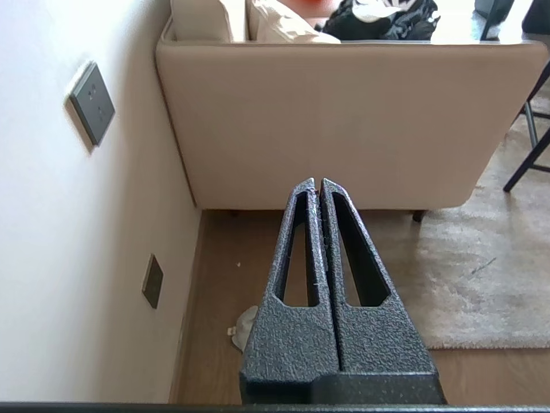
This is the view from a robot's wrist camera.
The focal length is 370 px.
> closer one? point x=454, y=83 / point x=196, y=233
point x=454, y=83
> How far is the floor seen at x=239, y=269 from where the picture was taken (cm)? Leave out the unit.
120.0
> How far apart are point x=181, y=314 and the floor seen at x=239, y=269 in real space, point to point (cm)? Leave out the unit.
25.7
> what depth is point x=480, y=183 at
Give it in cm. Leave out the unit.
141.6
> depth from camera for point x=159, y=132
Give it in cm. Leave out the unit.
82.0
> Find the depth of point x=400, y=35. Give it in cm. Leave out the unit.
113.0
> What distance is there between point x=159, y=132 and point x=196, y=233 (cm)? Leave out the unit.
44.4
